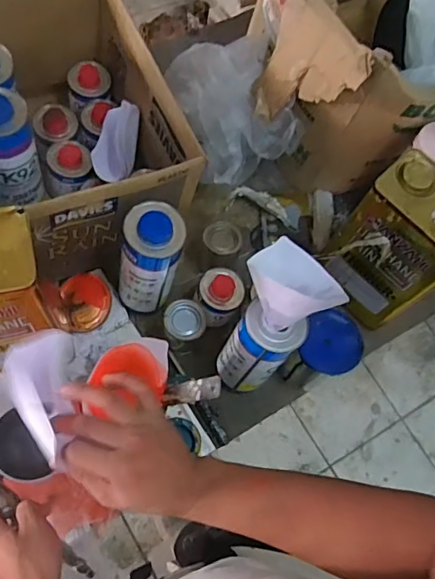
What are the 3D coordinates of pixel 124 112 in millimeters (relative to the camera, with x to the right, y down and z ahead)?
(-146, -263, 812)

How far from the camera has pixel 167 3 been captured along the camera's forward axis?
2.13m

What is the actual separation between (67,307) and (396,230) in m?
0.50

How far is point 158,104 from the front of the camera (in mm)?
793

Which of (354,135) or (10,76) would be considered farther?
(354,135)

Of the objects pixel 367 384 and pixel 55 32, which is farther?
pixel 367 384

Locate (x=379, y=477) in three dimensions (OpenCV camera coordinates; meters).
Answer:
(0.495, 0.587, 1.507)

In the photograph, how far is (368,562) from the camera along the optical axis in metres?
0.39

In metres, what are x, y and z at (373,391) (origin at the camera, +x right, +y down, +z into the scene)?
(0.503, 0.345, 1.642)

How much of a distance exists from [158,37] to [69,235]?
1.34 meters

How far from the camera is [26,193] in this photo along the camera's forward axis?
2.494 feet

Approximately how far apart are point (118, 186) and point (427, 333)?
1446mm

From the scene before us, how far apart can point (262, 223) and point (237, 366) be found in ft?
1.06

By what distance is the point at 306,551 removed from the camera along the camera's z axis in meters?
0.41

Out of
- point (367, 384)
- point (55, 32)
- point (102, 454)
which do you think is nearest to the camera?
point (102, 454)

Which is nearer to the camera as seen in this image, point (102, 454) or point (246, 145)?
point (102, 454)

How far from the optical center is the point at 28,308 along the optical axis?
565mm

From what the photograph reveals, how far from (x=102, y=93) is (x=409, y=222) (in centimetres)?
55.2

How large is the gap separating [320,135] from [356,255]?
22.1 centimetres

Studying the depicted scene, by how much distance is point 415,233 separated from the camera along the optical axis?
71.6 centimetres

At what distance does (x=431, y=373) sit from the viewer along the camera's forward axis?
5.632 ft

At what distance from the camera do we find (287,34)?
2.671ft

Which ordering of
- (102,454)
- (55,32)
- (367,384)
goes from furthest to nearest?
1. (367,384)
2. (55,32)
3. (102,454)
